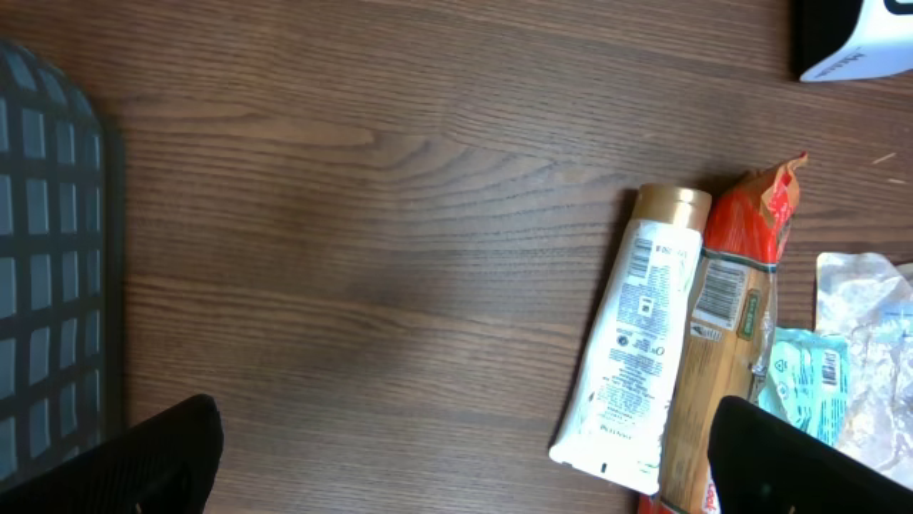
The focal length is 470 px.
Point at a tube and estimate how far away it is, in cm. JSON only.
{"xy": [614, 426], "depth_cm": 32.3}
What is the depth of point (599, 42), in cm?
33.6
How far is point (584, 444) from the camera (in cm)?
33.3
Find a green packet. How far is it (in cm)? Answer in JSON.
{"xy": [803, 394], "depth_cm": 33.3}
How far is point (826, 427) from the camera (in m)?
0.337
